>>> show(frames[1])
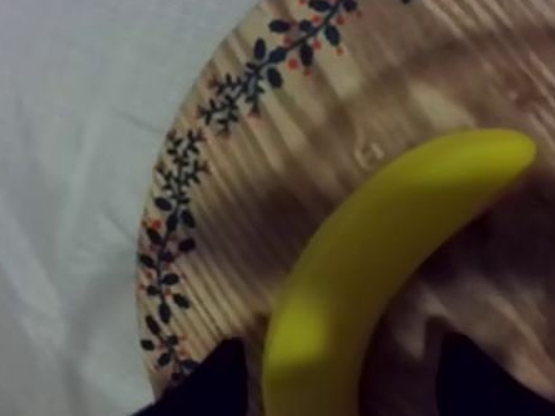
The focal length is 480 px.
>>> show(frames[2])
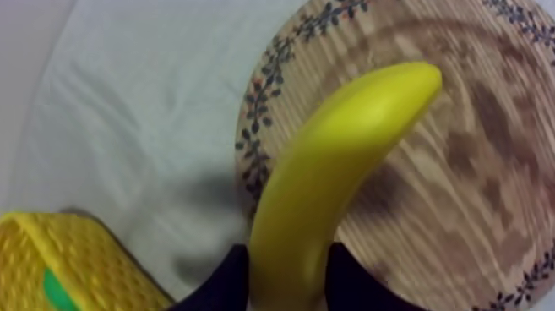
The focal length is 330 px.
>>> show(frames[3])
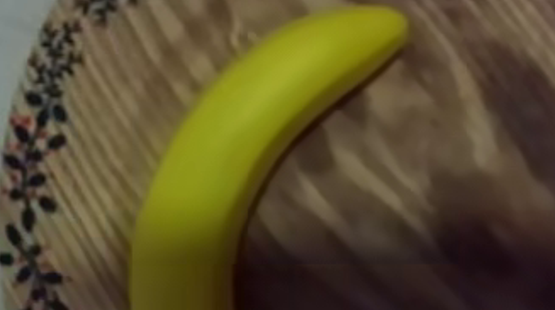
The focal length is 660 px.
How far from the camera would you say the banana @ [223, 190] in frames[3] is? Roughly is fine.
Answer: About 218 millimetres.
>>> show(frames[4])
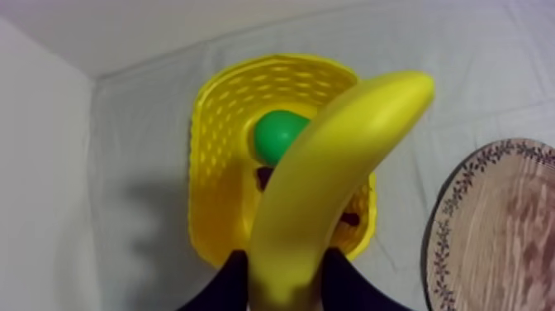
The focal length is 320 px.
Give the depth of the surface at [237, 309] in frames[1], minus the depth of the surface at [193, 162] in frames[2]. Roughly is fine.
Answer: -94 millimetres.
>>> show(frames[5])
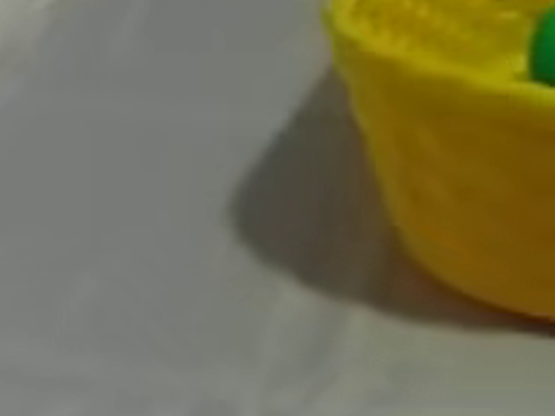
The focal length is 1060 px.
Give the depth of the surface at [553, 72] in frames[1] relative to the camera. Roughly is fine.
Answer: About 144 millimetres.
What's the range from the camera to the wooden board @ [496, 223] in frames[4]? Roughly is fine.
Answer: About 360 millimetres.
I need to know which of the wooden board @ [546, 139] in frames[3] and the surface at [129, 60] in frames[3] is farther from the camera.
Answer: The surface at [129, 60] in frames[3].
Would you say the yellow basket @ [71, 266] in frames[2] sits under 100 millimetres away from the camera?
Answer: No.
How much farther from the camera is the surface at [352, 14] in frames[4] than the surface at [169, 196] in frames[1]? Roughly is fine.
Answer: 259 millimetres.
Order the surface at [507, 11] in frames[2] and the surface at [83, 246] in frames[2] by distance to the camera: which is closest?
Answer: The surface at [507, 11] in frames[2].
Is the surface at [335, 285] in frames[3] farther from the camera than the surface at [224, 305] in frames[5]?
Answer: No.
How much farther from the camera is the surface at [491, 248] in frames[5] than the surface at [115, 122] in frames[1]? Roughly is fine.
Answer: 140 millimetres.
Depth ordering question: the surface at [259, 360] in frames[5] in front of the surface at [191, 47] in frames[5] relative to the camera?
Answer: Yes.
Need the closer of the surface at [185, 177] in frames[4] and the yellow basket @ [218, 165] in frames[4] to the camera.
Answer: The yellow basket @ [218, 165] in frames[4].
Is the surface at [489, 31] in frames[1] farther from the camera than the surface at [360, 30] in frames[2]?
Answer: No.
